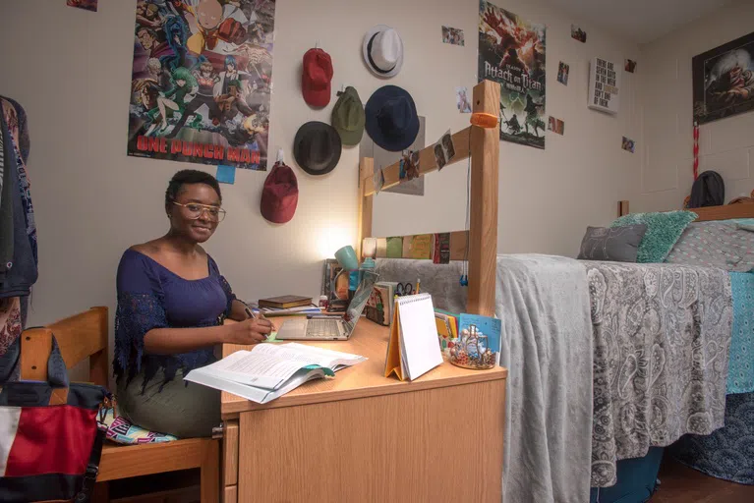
**Question:** Depth to the surface at [653, 335], please. Use metres.
**Answer:** 1.39

**Question:** distance from camera to the open textbook on desk at [270, 370] in metres?
**Answer:** 0.89

**Question:** In this picture, how far from the camera is the surface at [163, 379] in metres?
**Answer:** 1.11

